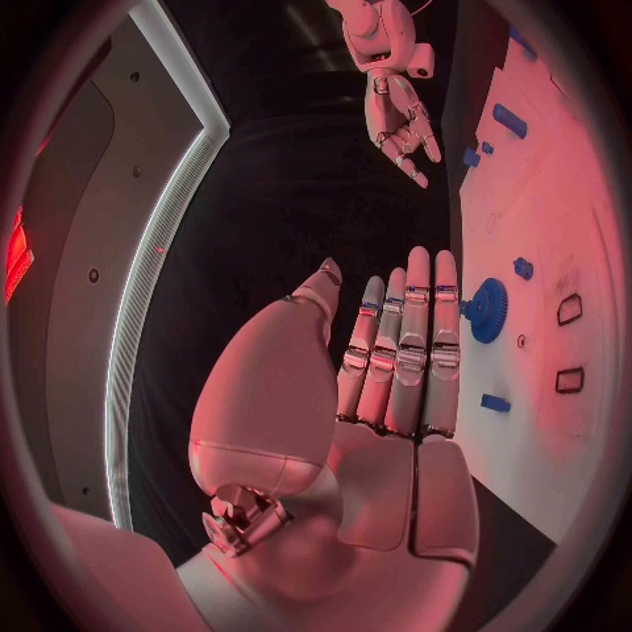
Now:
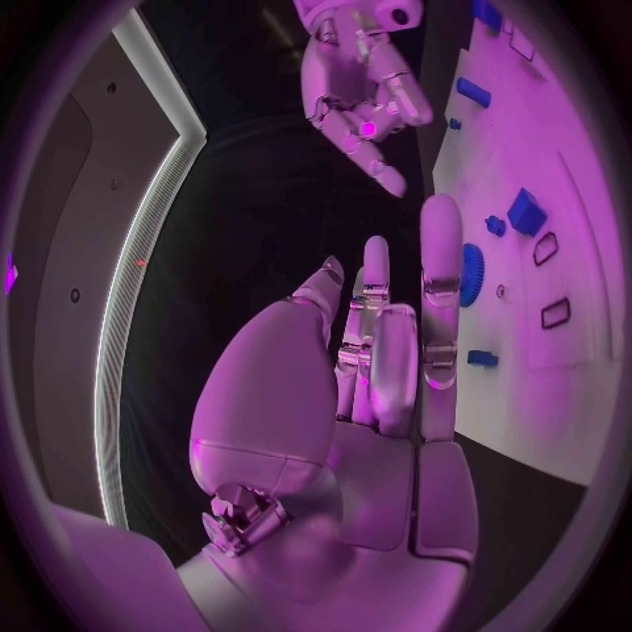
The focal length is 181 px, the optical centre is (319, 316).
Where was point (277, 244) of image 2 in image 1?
[297, 246]
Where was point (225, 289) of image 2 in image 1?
[243, 285]
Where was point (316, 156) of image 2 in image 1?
[341, 159]
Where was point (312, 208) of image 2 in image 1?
[334, 213]
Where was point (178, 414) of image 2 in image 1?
[187, 401]
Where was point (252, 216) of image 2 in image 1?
[273, 215]
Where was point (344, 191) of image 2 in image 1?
[367, 198]
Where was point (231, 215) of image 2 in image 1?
[252, 211]
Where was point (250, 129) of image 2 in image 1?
[275, 126]
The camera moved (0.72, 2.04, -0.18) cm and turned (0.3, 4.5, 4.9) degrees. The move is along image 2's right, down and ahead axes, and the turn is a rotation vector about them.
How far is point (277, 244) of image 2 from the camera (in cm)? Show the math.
Same point in image 1: (297, 246)
Lens distortion: too large to triangulate
Depth: about 67.6 cm
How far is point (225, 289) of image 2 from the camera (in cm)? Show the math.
Same point in image 1: (243, 285)
Lens distortion: too large to triangulate
Depth: about 69.3 cm
